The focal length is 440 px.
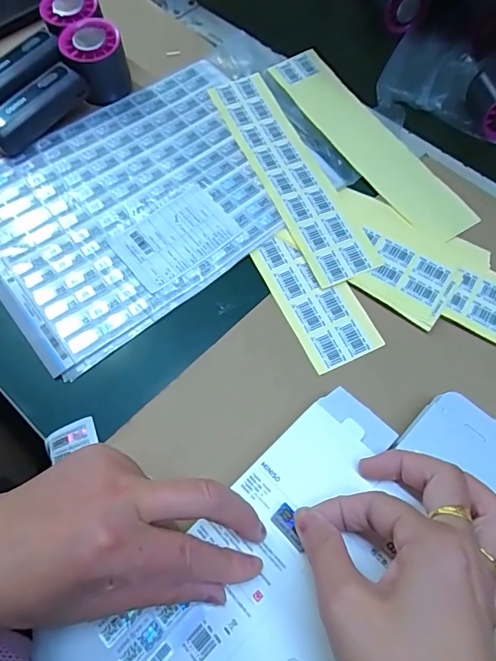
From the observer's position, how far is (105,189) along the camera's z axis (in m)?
0.408

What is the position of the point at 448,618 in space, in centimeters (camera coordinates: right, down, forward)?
(8.1, 11.7, 17.7)

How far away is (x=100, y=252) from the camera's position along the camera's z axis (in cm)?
37.9

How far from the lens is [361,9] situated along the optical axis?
0.609m

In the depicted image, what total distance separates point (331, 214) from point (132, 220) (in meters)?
0.179

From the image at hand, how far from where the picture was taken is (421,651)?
6.71 inches

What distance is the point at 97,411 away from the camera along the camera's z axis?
1.061 feet

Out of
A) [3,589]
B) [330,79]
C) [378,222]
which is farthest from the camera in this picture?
[330,79]

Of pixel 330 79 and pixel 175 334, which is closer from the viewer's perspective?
pixel 175 334

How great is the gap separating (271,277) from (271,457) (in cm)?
15.4

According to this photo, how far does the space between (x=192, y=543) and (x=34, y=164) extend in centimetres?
36.9

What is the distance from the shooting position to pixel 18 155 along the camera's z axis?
0.413 m

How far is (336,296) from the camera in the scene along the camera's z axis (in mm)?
365

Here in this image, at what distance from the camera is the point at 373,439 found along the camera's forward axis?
0.291 metres

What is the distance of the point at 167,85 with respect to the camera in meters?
0.461

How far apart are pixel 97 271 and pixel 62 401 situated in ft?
0.367

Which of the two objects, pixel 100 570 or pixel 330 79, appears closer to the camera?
pixel 100 570

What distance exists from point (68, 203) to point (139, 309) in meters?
0.129

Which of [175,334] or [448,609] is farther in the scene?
[175,334]

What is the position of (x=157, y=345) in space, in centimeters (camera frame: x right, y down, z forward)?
(-7.2, 1.2, 34.9)

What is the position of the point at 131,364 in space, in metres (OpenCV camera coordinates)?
(-0.091, 0.027, 0.343)

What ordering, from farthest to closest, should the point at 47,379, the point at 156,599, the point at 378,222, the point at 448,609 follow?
the point at 378,222
the point at 47,379
the point at 156,599
the point at 448,609

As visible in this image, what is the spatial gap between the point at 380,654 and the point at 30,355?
29.5 cm
